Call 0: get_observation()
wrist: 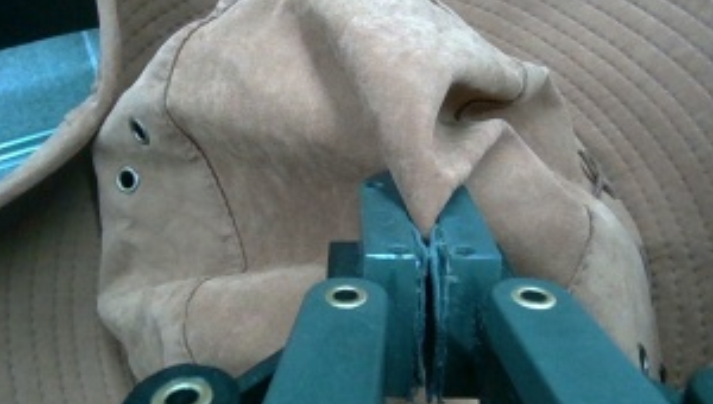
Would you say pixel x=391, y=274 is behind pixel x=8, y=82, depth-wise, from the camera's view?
No.
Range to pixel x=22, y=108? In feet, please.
4.5 ft.
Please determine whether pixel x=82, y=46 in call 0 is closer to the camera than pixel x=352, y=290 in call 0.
No.
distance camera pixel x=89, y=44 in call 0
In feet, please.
5.0 ft.
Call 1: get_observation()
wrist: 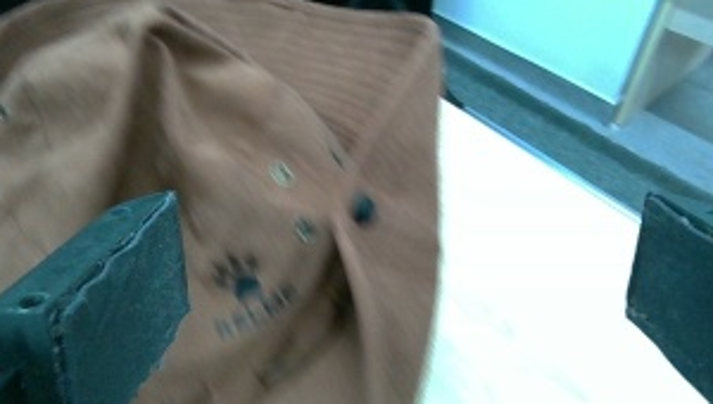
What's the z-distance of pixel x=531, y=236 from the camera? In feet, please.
1.7 ft.
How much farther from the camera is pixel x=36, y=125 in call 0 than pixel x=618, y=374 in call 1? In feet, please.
3.0 ft.
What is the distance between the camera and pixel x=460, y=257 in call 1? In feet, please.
1.6 ft.
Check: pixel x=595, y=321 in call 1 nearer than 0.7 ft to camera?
No.
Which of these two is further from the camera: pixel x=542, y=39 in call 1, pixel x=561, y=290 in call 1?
Pixel x=542, y=39 in call 1.
